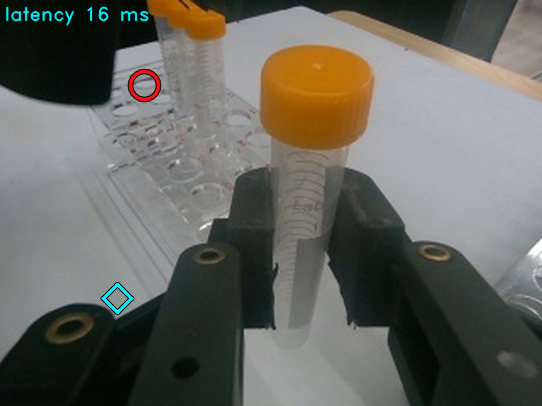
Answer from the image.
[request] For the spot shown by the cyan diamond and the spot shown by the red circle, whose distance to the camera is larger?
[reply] The spot shown by the red circle.
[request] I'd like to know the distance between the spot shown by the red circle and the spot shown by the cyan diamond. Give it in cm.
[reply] Around 13.8 cm.
